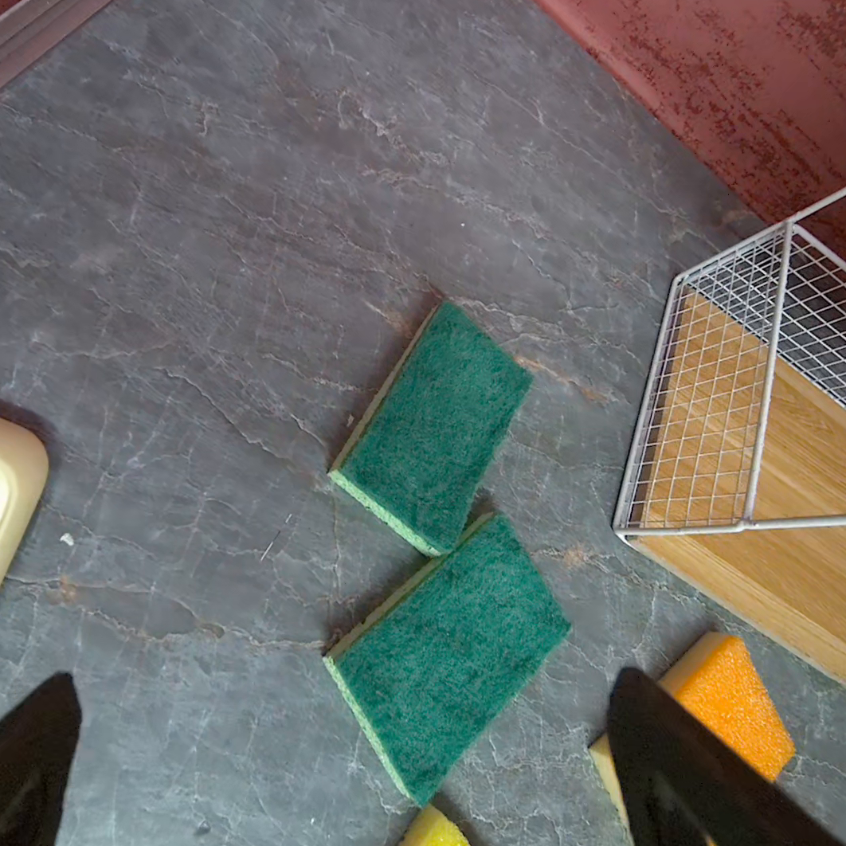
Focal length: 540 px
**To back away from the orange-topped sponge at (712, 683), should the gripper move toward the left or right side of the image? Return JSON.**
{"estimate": "left"}

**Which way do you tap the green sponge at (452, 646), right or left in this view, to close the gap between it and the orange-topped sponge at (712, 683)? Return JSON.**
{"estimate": "right"}

